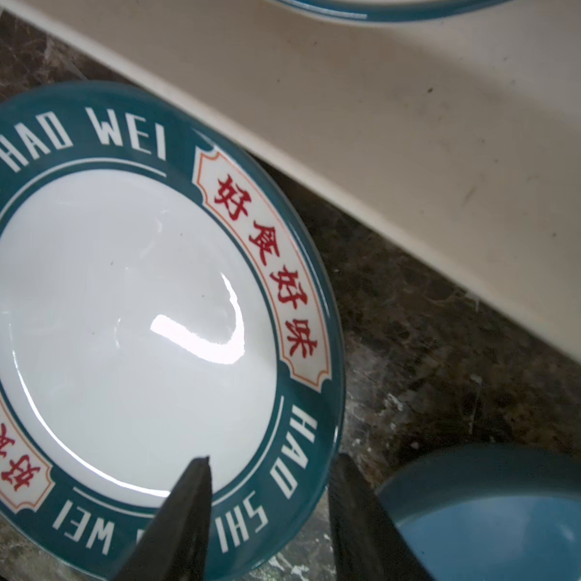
In photo terms, if a rope tied to the blue bowl at pixel (498,513) is pulled leftwards, does the blue bowl at pixel (498,513) move away from the centre or toward the centre? Answer in JSON. Answer: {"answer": "toward the centre"}
Would you need to subtract from the blue bowl at pixel (498,513)'s x-coordinate to reach the centre's x? Answer in JSON. Answer: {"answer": "yes"}
